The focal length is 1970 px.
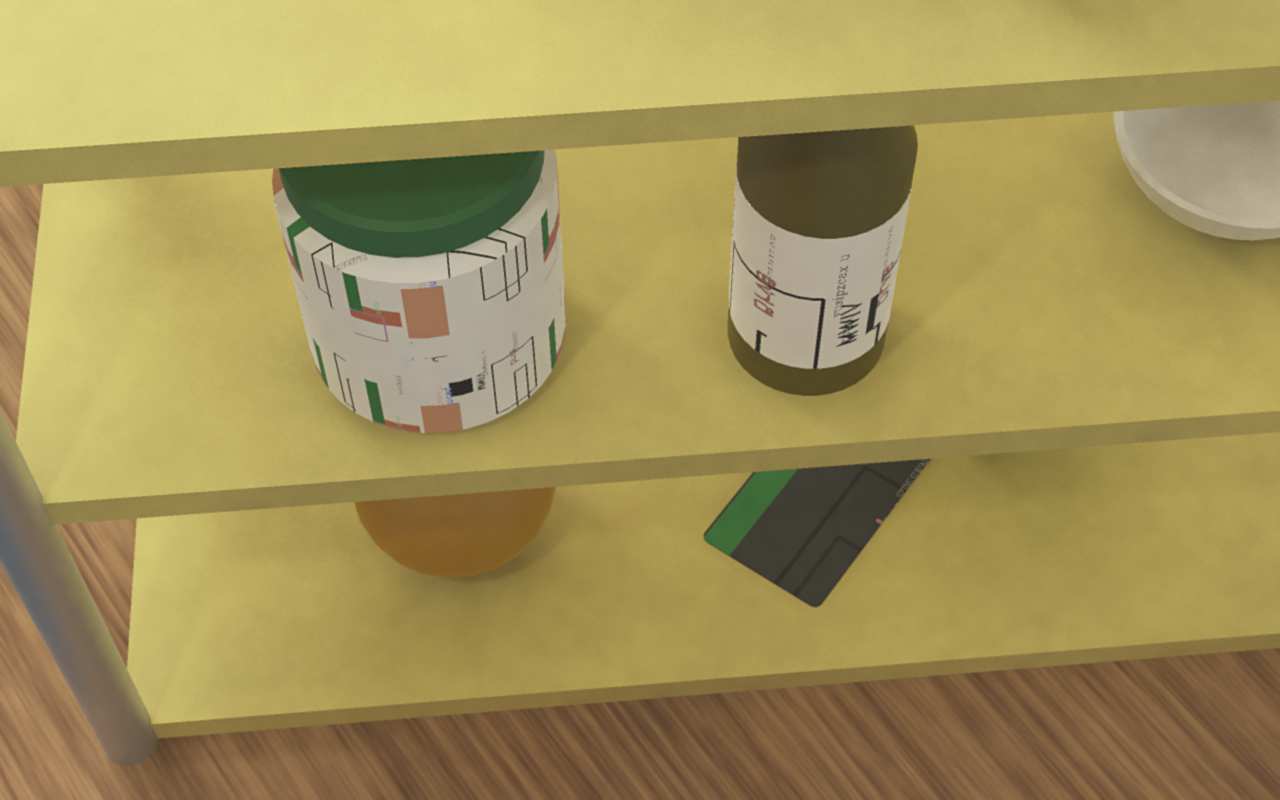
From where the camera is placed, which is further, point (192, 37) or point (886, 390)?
point (886, 390)

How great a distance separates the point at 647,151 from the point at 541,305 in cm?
11.2

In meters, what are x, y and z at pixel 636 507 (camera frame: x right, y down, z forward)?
(-0.001, 0.042, 0.773)

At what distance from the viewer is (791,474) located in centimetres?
78.0

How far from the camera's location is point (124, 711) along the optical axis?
0.695m

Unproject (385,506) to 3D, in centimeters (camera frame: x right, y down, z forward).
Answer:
(-9.2, 3.8, 71.0)

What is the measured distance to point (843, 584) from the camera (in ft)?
2.472

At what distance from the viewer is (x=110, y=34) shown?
48.5 cm

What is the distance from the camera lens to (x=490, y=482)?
1.983 ft

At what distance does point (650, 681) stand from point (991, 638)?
5.09 inches

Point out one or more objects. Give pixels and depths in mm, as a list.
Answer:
- card [809,521]: 768 mm

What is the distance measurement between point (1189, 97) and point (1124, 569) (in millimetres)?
310

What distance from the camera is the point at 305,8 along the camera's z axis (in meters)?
0.490

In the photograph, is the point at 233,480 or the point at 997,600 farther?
the point at 997,600

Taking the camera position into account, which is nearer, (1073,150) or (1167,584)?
(1073,150)

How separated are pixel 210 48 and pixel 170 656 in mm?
321

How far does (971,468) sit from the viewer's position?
78.3 cm

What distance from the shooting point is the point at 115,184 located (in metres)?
0.662
